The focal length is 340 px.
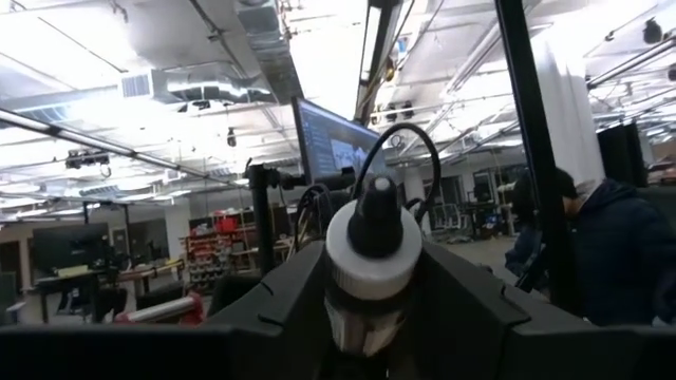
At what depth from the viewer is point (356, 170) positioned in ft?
3.774

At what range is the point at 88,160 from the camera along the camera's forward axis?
4745mm

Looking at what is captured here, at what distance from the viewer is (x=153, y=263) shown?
15.947 feet

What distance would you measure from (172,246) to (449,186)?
166.94 inches

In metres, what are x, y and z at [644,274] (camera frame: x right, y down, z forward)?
(0.939, 0.253, 1.045)

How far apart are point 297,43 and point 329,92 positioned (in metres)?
0.936

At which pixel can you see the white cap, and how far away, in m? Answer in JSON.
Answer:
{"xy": [372, 276], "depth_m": 0.096}

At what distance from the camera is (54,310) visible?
11.376 ft

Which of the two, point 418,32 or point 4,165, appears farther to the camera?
point 4,165

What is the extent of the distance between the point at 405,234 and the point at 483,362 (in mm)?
41

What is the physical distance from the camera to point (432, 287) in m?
0.091

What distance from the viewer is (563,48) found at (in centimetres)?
361.5

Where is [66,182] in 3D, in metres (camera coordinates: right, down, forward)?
(-3.869, -0.155, 4.755)

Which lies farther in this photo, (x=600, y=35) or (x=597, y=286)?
(x=600, y=35)

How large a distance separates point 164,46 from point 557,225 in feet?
12.037

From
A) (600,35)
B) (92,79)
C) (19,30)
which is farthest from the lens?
(600,35)

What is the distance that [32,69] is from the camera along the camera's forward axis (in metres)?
3.160

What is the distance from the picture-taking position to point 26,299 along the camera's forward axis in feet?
11.335
